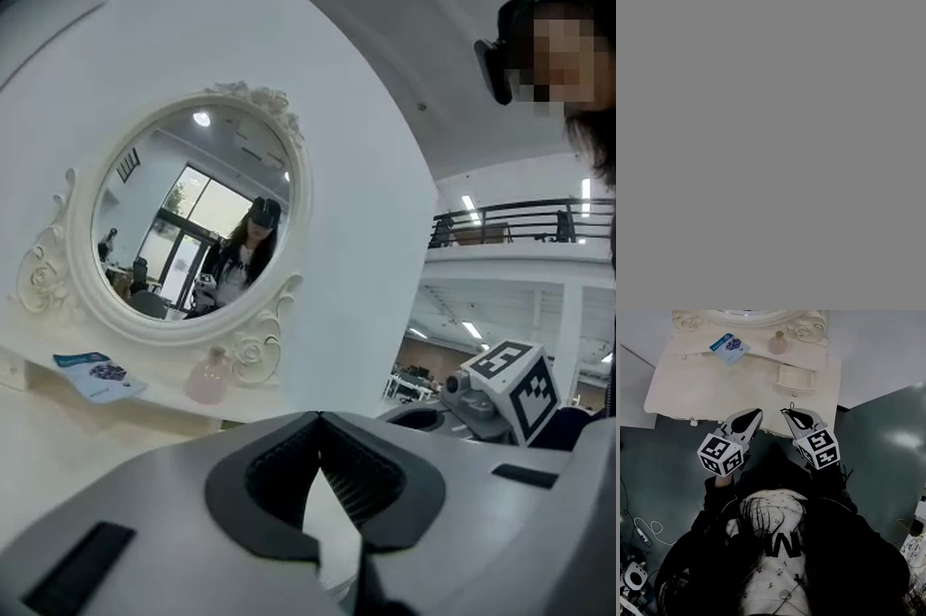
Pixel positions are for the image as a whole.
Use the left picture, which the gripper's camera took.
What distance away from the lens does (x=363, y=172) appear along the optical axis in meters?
0.60

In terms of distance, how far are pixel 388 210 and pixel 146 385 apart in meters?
0.89

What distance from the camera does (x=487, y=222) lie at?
233.5 centimetres

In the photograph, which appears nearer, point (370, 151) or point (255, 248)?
point (255, 248)

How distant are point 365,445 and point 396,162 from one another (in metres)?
0.99

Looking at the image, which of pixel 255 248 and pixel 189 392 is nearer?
pixel 189 392

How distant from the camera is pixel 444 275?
2.51 metres

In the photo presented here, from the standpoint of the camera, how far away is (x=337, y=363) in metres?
0.65

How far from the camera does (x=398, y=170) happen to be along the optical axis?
2.299 ft

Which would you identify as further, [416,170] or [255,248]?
[416,170]

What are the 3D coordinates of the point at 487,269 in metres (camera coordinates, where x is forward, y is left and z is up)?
(1.978, -2.335, 0.529)

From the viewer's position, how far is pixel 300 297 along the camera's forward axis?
0.54 m

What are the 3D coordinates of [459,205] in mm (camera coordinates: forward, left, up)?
(4003, -3934, 2754)

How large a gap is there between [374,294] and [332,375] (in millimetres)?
329

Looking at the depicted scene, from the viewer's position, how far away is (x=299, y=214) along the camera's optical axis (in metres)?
0.49

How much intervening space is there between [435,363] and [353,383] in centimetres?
588.3

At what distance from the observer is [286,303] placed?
0.50 m
